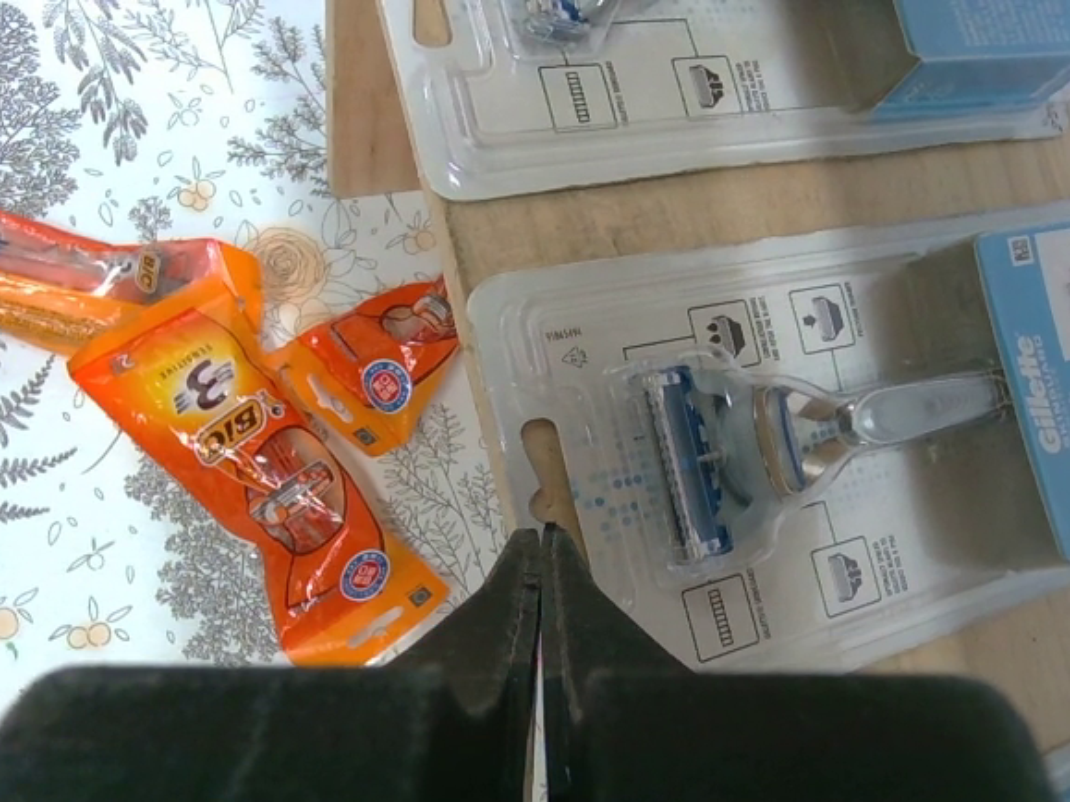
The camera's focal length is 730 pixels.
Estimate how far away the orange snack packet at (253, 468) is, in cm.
31.3
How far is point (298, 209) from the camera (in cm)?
36.0
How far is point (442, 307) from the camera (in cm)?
33.8
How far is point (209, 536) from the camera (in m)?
0.330
